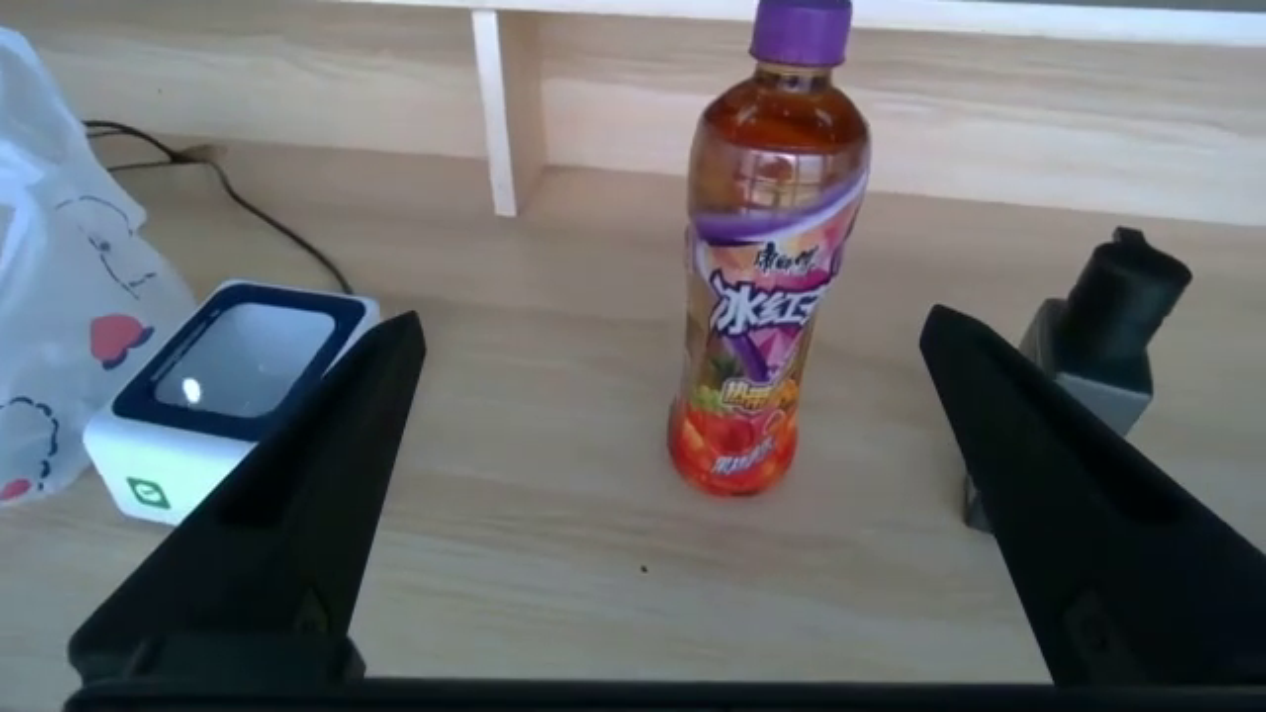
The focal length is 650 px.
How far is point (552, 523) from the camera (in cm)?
30.8
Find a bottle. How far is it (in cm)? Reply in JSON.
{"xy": [768, 258], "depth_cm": 21.5}
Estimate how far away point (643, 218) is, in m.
0.529
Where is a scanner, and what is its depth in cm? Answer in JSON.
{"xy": [226, 396], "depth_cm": 28.6}
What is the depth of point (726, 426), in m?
0.284
